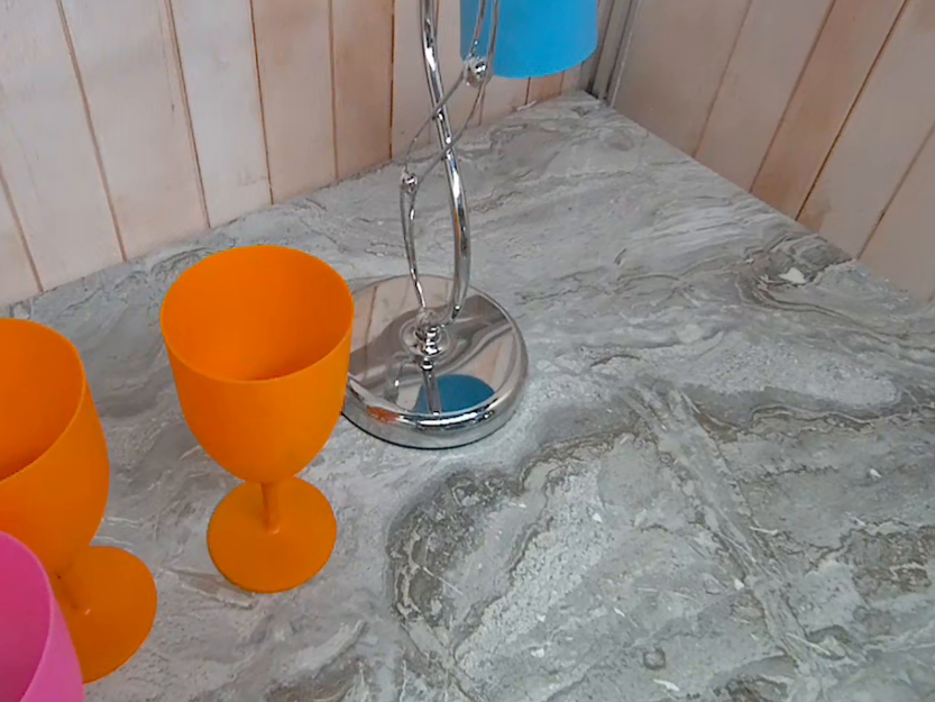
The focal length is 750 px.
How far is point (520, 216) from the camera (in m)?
0.673
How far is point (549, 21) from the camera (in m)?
0.433
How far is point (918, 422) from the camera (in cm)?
53.7
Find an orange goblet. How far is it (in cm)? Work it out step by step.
Position in the image: (256, 313)
Edges: (257, 246), (257, 591)
Apparent size = 591 - 246 = 345 px
Real size: about 18.5 cm
Depth = focal length * real size / apparent size = 750 * 18.5 / 345 = 40.2 cm
